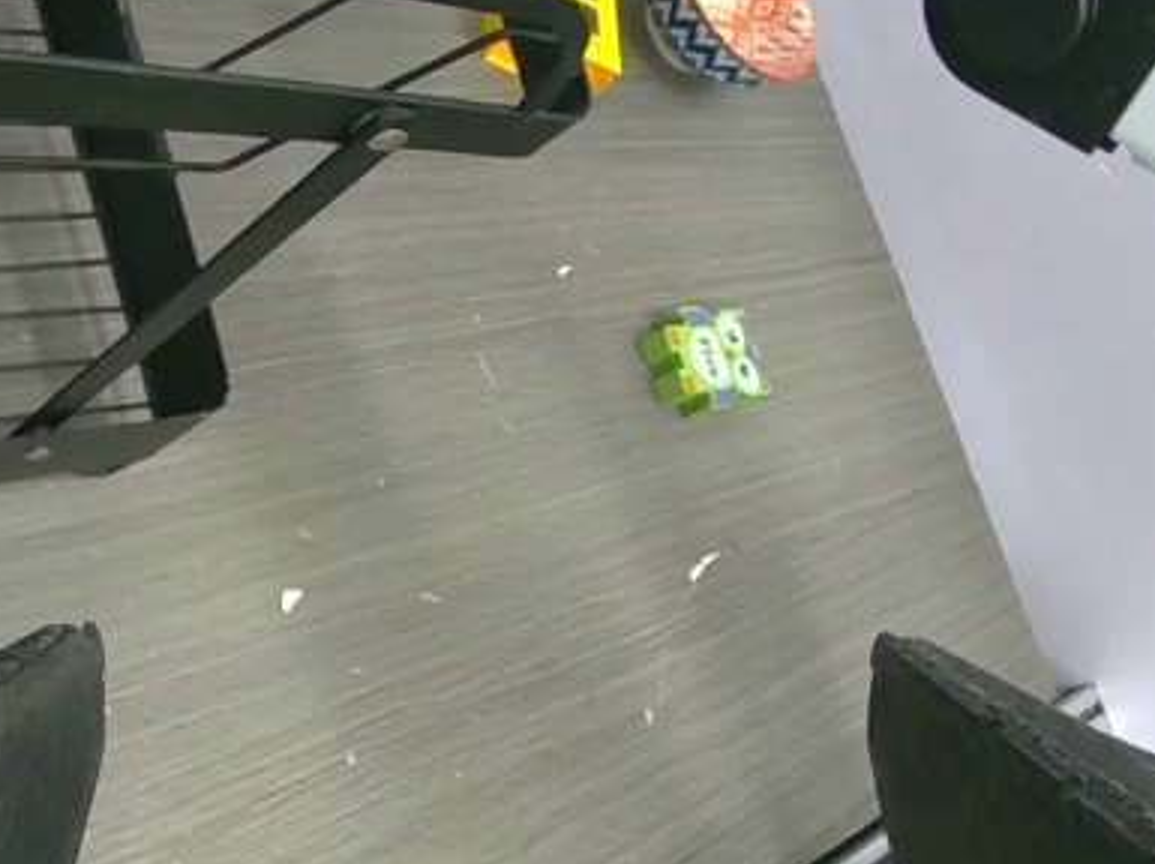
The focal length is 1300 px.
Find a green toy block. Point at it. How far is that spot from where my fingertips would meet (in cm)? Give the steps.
Where the fingertips would meet: pixel (481, 653), depth ≈ 14.9 cm
Green toy block: pixel (706, 358), depth ≈ 65.4 cm
Forward = object depth - fingertip depth = 65.4 - 14.9 = 50.5 cm
Right of the fingertips ≈ 10.5 cm
Down from the fingertips ≈ -8.8 cm
Distance = √(forward² + right² + down²) = √(50.5² + 10.5² + (-8.8)²) = 52.3 cm
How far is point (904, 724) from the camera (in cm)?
13.5
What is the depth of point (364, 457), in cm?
52.2
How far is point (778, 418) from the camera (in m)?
0.71
